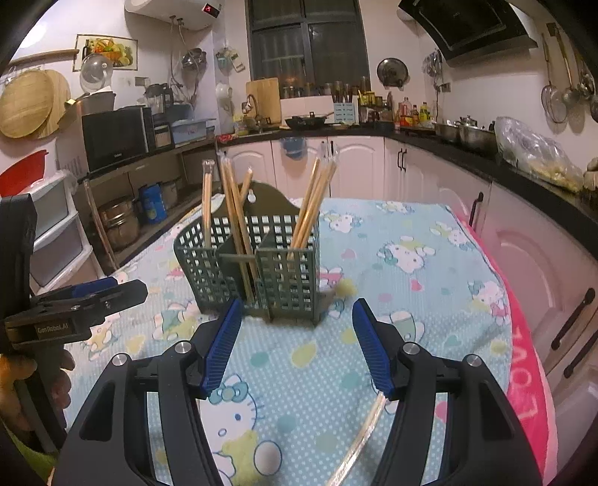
Checking: how far is pixel column 324, row 349 from my camera right now? (Unit: centimetres)
Answer: 24 centimetres
Please report the distance between the lens and pixel column 199, row 150. (Unit: centimetres)
Answer: 163 centimetres
distance from camera to pixel column 281, row 177? (Unit: centimetres)
Answer: 169 centimetres
Along the viewing direction, how far away is pixel column 172, row 78? (Unit: centimetres)
Answer: 132 centimetres
